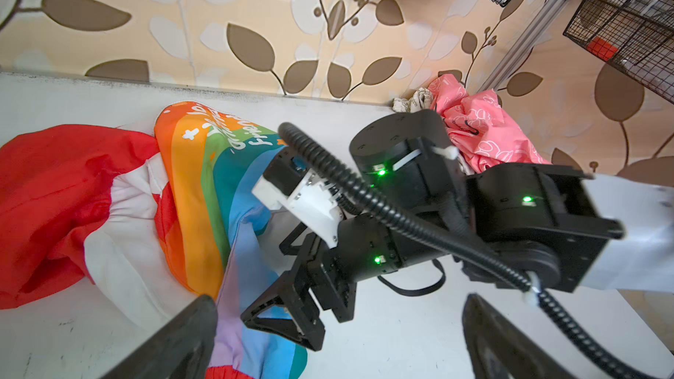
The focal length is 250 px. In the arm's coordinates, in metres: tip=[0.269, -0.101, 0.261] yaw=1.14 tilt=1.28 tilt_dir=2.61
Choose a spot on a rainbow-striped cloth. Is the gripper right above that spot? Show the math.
Rainbow-striped cloth: pixel (217, 150)
Where the gripper would land: below the picture
Error right in the picture ≈ -0.110 m
Error up in the picture ≈ 0.204 m
Picture right, in the arm's axes = (cos(yaw), sin(yaw)) = (cos(1.14), sin(1.14)) = (0.418, 0.909)
Picture up, in the arm's axes = (-sin(yaw), cos(yaw)) = (-0.909, 0.418)
Move = error right × picture right + error up × picture up = -0.110 × (0.418, 0.909) + 0.204 × (-0.909, 0.418) = (-0.231, -0.015) m
Goal = tip + move = (0.269, -0.101) + (-0.231, -0.015) = (0.038, -0.116) m
Distance to move = √((-0.231)² + (-0.015)²) = 0.231 m
Lined up (within 0.02 m)? 0.231 ≥ 0.02, so no
